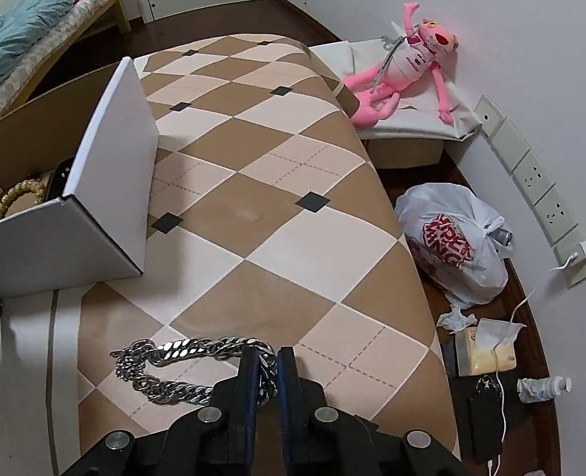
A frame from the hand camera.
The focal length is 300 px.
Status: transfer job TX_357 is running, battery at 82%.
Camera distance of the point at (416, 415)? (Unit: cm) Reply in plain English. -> 11.1 cm.
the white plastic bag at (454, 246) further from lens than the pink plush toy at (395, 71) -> no
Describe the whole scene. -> A table with a brown and white diamond pattern holds a silver chain and an open white box, with dark gripper fingers at the bottom of the view. Beyond the table, a long-limbed stuffed toy rests on a white cloth, and a tied plastic bag sits below it. Sockets are fixed to the wall on the right.
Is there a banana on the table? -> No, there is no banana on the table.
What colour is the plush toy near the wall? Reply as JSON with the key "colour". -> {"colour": "pink"}
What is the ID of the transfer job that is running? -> TX_357
